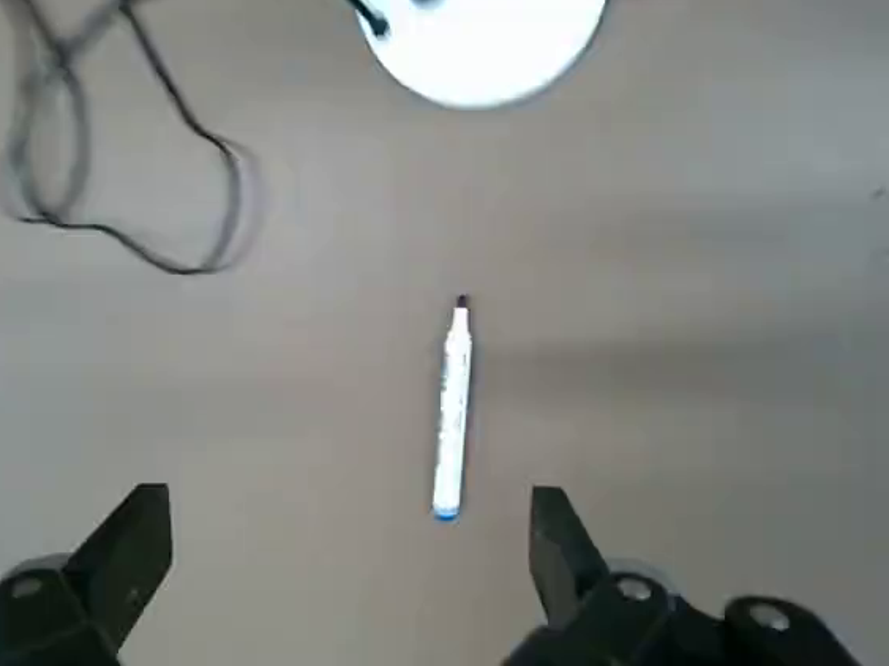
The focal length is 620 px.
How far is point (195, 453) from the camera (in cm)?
40.9
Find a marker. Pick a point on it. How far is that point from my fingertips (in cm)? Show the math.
Where the fingertips would meet: at (354, 494), depth ≈ 15.6 cm
Marker: at (452, 436), depth ≈ 36.7 cm
Ahead = object depth − fingertip depth = 36.7 − 15.6 = 21.1 cm
Right of the fingertips ≈ 4.8 cm
Down from the fingertips ≈ 3.4 cm
Straight-line distance = √(ahead² + right² + down²) = √(21.1² + 4.8² + 3.4²) = 21.9 cm
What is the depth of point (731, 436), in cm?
34.7
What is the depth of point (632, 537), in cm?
36.4
